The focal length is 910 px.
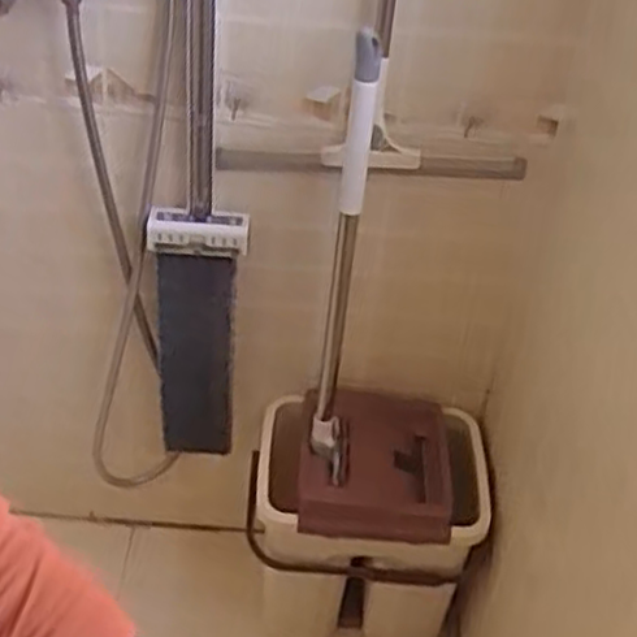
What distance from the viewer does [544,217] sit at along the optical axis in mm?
1140

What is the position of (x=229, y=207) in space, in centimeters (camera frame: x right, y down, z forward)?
(-12.2, -15.2, 123.0)

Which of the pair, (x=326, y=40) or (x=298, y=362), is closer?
(x=326, y=40)

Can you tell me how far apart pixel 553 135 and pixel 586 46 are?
0.401ft

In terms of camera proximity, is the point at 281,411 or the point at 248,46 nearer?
the point at 248,46

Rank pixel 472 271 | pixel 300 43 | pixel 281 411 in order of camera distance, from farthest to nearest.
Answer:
pixel 281 411
pixel 472 271
pixel 300 43

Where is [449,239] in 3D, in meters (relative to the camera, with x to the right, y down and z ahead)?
(0.175, -0.106, 1.217)

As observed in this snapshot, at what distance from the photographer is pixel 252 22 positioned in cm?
109.6

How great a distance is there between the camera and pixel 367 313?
53.80 inches

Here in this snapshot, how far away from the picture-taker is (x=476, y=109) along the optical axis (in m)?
1.117

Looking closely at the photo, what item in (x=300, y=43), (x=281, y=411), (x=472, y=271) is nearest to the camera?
(x=300, y=43)

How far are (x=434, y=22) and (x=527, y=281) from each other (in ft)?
1.179

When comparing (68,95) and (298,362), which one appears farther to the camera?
(298,362)

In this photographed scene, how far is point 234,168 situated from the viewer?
3.895ft

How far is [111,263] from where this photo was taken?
1266mm

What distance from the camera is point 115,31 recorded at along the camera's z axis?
1092 mm

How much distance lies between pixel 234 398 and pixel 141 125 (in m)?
0.466

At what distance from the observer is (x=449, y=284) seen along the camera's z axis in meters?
1.269

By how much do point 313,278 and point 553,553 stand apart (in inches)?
18.83

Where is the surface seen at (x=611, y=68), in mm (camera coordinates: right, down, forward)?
(334, -285, 1021)

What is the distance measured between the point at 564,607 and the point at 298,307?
52.3 cm

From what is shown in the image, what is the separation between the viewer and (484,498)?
1.310 meters

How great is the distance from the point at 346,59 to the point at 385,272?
0.347 metres
